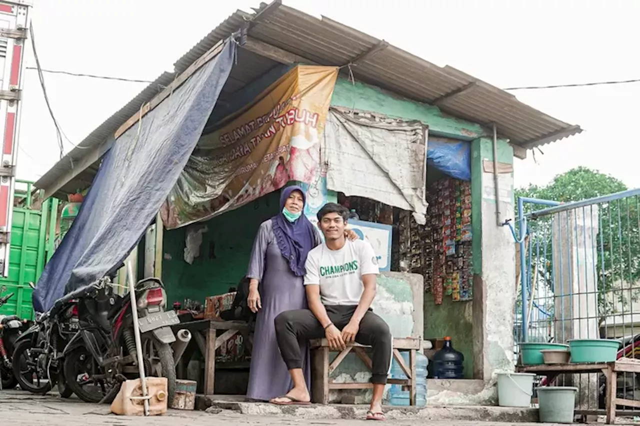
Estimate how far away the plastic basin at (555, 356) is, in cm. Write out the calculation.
Opposite edges: (542, 356), (569, 356)
Real span ≈ 25.1 cm
Span in the image = 569 − 542 = 27 px
Focal length ≈ 750 px
Depth = focal length × real span / span in the image = 750 × 25.1 / 27 = 697.2 cm
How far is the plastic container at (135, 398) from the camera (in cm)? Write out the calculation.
Opposite edges: (111, 403), (167, 403)
Real span ≈ 36.4 cm
Span in the image = 167 − 111 = 56 px
Depth = focal length × real span / span in the image = 750 × 36.4 / 56 = 487.5 cm
